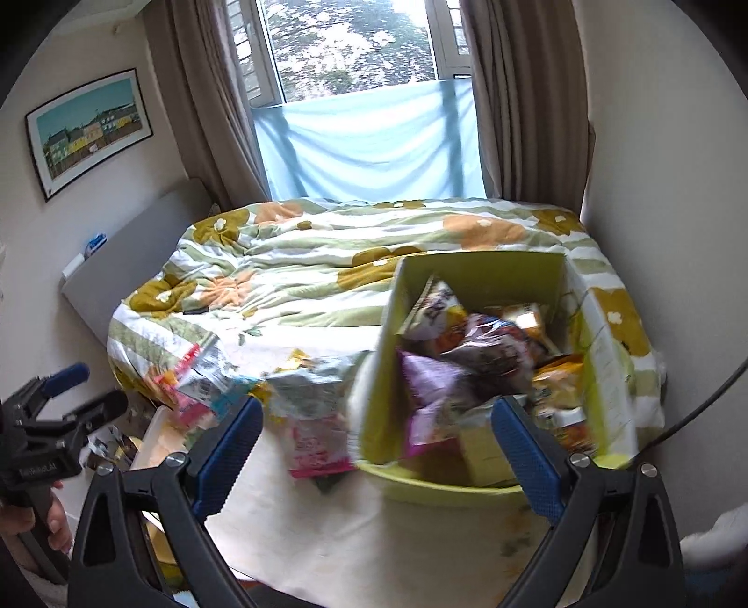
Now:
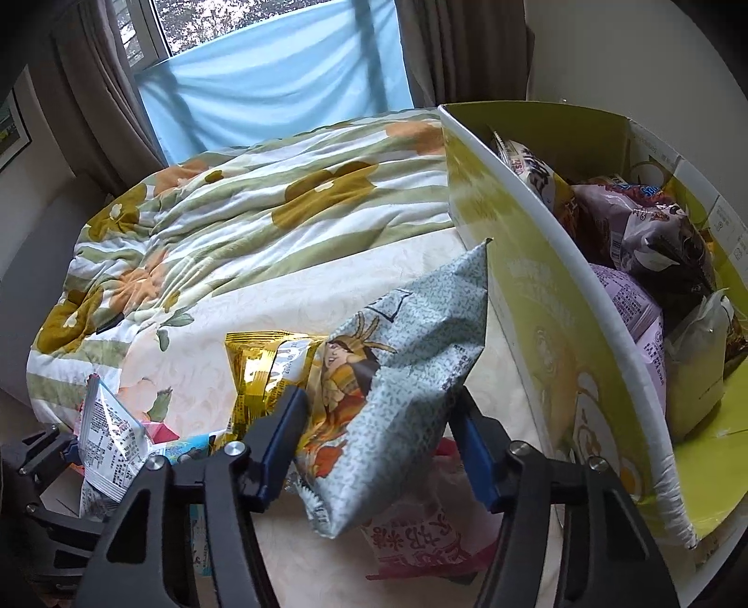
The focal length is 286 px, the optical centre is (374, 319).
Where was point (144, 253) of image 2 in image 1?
[236, 267]
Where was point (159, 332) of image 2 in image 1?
[240, 335]
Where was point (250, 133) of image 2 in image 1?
[344, 189]
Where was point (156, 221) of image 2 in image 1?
[252, 245]
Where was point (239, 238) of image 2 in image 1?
[310, 284]
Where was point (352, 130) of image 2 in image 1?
[418, 215]
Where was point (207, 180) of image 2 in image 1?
[298, 226]
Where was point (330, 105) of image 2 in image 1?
[414, 180]
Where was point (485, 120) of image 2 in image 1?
[432, 266]
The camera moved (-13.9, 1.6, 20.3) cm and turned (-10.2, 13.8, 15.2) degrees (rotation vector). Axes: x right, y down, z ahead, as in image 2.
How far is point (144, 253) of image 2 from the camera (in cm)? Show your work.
In image 1: (236, 267)
Lens distortion: too large to triangulate
Depth by eye: about 73.0 cm
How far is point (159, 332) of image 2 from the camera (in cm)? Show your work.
In image 1: (240, 335)
Lens distortion: too large to triangulate
Depth by eye: about 26.7 cm
